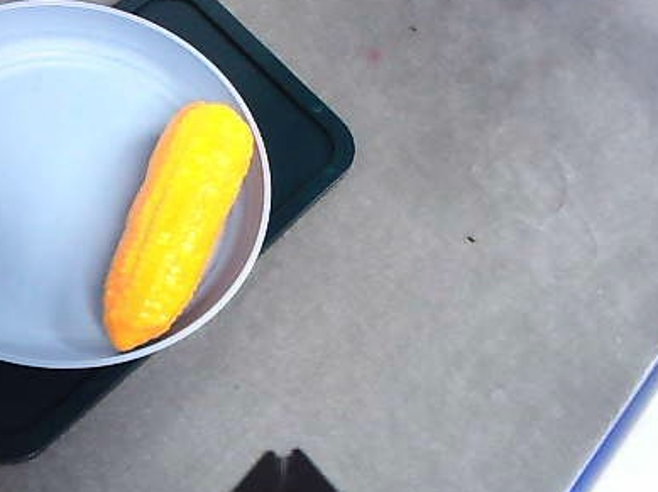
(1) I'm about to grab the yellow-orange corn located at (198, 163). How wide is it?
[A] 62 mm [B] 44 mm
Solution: B
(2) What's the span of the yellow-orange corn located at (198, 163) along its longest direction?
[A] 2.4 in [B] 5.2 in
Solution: B
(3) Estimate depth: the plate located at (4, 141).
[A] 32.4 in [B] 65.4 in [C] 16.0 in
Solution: C
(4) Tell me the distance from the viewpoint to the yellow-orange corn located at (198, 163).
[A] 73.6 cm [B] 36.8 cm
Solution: B
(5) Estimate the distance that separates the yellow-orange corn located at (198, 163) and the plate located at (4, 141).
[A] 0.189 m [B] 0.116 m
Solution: B
